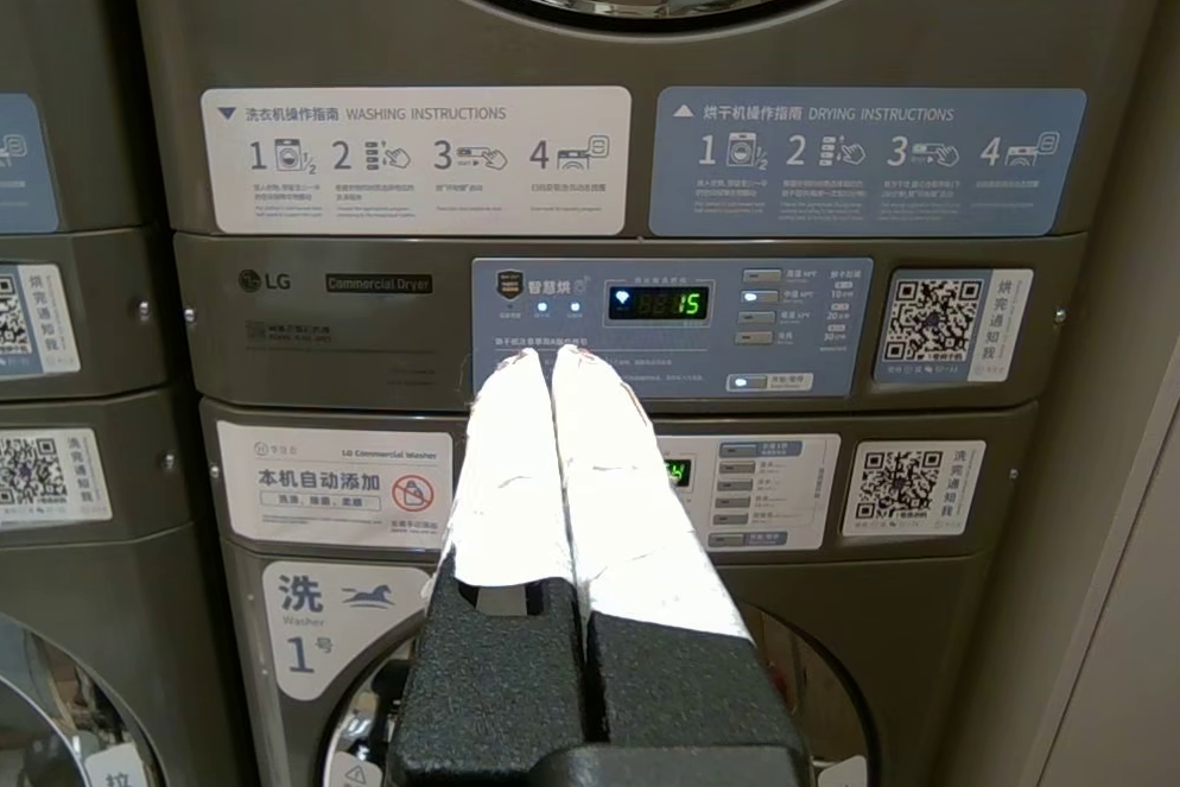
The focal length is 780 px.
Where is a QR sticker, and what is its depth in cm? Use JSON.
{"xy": [933, 305], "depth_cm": 55.5}
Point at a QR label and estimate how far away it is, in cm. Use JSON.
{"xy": [912, 475], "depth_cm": 61.1}
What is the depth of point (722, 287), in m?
0.541
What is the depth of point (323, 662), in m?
0.689
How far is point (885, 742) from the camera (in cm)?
73.6
